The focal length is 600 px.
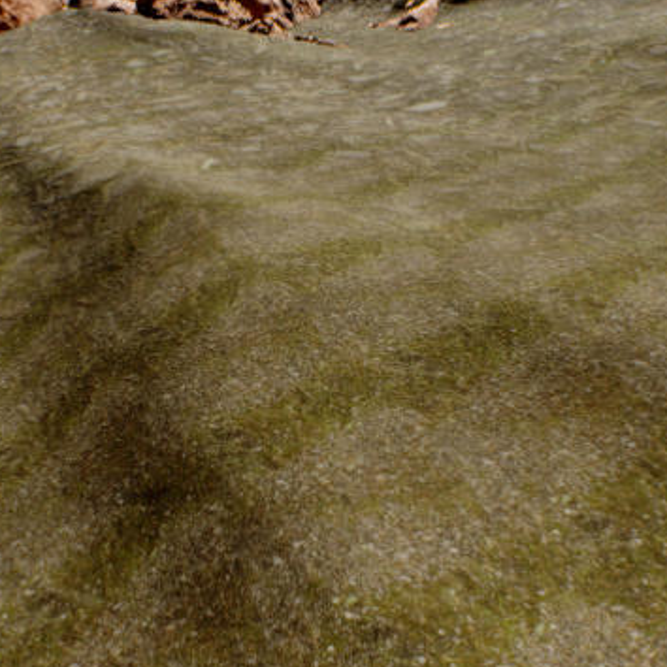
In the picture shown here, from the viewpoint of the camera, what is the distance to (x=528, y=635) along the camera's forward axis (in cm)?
613

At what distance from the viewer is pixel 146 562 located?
7.27 m

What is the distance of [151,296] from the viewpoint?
441 inches

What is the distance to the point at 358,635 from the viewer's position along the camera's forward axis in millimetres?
5977

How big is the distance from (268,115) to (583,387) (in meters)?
15.7

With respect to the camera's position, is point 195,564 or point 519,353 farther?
point 519,353

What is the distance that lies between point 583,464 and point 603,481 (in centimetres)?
32

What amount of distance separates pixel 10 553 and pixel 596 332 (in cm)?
923

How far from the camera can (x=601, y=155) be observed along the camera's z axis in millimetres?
16154

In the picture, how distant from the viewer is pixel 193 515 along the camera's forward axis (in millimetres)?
7459

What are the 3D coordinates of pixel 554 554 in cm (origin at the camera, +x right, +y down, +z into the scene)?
(257, 258, 704)

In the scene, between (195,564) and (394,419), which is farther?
(394,419)

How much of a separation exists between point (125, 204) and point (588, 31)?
69.5 ft

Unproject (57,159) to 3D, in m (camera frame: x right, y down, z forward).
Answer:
(-8.26, -5.20, 17.93)

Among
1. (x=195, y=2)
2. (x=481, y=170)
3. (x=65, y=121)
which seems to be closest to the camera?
(x=481, y=170)

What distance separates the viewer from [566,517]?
7.39 meters

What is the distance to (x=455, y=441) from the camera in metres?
8.19

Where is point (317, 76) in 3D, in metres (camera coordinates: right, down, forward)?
(-0.70, -10.88, 25.79)

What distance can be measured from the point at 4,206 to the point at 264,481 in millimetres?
13290

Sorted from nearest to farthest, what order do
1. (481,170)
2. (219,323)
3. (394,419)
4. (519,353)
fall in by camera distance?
(394,419) → (519,353) → (219,323) → (481,170)

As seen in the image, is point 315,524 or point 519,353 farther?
point 519,353

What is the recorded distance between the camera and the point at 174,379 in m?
9.17

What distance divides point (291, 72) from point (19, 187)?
44.5ft
